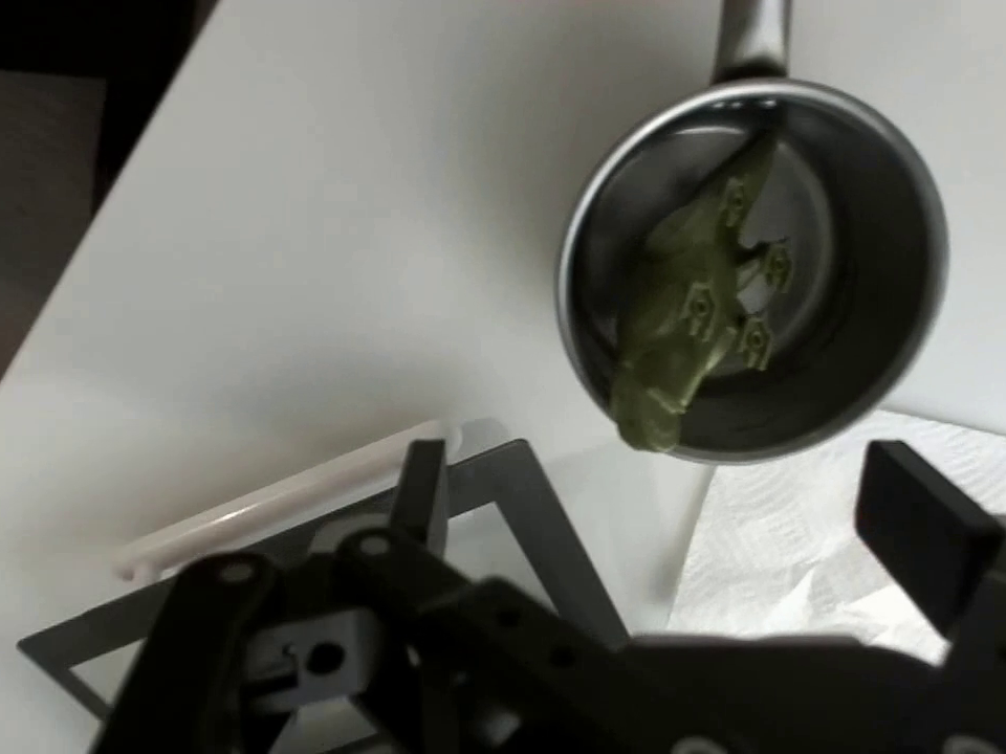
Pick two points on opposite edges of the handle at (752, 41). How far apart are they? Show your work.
Real span ~ 2.4 cm
Endpoints: (718, 39), (787, 44)
Span in the image = sqrt((787 - 718)**2 + (44 - 39)**2) = 69 px
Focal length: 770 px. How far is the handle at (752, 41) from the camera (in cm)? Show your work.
Depth = focal length * real span / span in the image = 770 * 2.4 / 69 = 26.8 cm
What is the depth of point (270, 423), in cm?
41.2
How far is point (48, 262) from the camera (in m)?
1.14
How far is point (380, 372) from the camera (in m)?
0.40
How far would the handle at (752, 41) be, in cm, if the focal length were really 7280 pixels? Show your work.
Depth = focal length * real span / span in the image = 7280 * 2.4 / 69 = 253.2 cm
